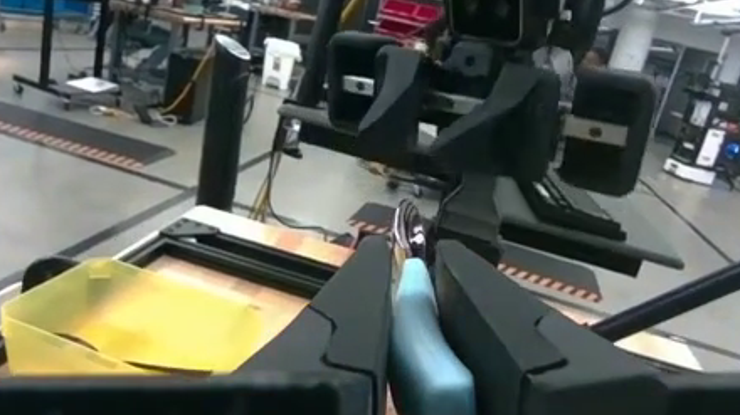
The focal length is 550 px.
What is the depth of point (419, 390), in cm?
7.5
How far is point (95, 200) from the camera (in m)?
2.790
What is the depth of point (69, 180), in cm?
293.8
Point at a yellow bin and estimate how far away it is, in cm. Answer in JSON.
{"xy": [113, 320], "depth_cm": 53.7}
